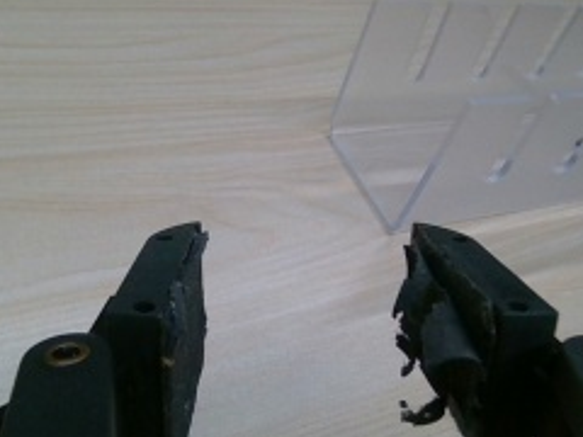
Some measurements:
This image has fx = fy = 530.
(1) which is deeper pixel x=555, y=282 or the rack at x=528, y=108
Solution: pixel x=555, y=282
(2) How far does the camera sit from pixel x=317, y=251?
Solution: 21.0 centimetres
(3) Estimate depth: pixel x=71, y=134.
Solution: 22.1 centimetres
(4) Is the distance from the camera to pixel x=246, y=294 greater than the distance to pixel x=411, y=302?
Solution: yes
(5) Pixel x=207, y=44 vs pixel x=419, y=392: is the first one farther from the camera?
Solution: yes
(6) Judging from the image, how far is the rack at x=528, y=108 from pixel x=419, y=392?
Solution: 10.6 centimetres
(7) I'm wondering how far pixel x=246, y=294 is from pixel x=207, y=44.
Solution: 16.5 centimetres
